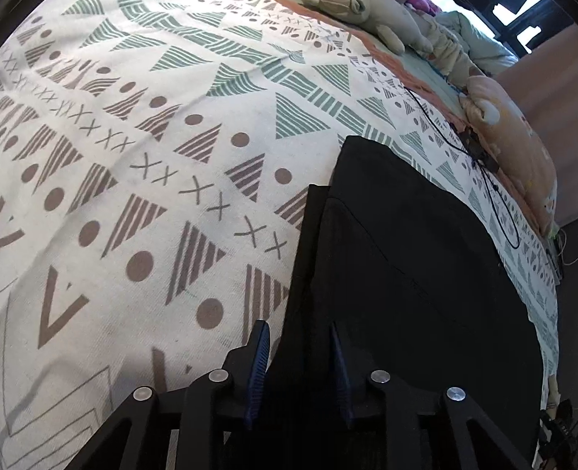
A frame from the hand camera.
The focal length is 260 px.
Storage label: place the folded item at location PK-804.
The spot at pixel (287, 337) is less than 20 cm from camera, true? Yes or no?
Yes
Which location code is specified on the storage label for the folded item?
PK-804
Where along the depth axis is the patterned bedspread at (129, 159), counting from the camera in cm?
Approximately 14.9 cm
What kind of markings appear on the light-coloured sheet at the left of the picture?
The sheet bears striped triangles, round dots and small cross-like marks.
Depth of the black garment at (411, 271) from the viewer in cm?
Approximately 19.2 cm
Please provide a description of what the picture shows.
The picture shows a black gripper positioned at a folded piece of black fabric lying on a light bed covering with geometric prints, with further bedding and a dark cable in the background.
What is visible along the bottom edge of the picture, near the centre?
The black fingers of a gripper, fitted with small round metallic fasteners, are visible there.
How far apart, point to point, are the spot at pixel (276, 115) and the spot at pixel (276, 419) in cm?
Approximately 24.7 cm
